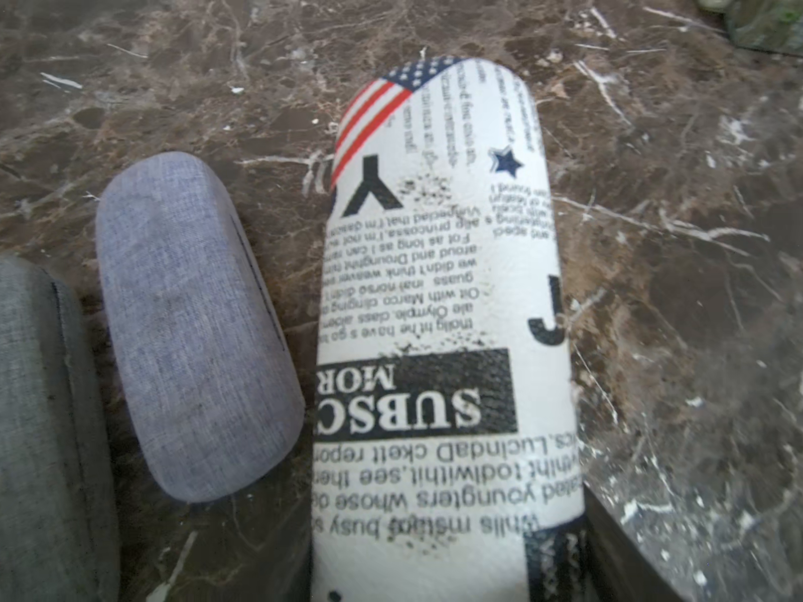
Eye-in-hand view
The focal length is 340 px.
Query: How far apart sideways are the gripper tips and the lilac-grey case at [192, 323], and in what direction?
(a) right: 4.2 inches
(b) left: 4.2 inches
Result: (b)
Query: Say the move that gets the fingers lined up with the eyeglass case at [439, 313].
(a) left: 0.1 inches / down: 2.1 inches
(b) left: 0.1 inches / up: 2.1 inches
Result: (b)
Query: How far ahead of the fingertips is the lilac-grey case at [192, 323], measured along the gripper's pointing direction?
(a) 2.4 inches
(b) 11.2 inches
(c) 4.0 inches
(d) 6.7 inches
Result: (a)
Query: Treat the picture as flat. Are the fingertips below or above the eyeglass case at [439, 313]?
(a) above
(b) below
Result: (b)
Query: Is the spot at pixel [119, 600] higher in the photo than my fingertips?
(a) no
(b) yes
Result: (a)
